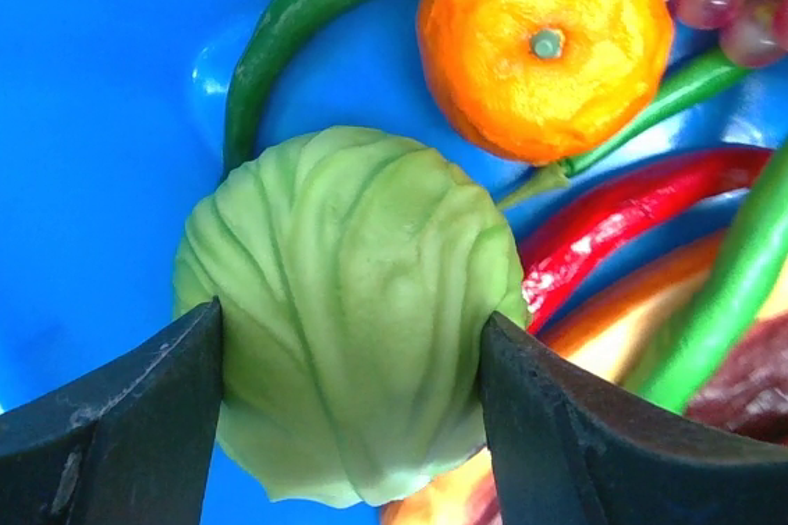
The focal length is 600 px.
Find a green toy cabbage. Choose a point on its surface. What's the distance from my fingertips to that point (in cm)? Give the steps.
Where the fingertips would meet: at (351, 318), depth ≈ 14.9 cm
Green toy cabbage: at (347, 247), depth ≈ 13.0 cm
Forward = object depth - fingertip depth = 13.0 - 14.9 = -1.9 cm
Right of the fingertips ≈ -0.1 cm
Down from the fingertips ≈ -1.8 cm
Total distance = √(forward² + right² + down²) = √((-1.9)² + (-0.1)² + (-1.8)²) = 2.6 cm
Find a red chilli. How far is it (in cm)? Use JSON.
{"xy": [655, 191], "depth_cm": 19.2}
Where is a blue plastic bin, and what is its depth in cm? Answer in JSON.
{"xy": [16, 35], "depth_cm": 15.3}
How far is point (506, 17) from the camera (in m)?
0.156
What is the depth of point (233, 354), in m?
0.139
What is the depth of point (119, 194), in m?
0.178
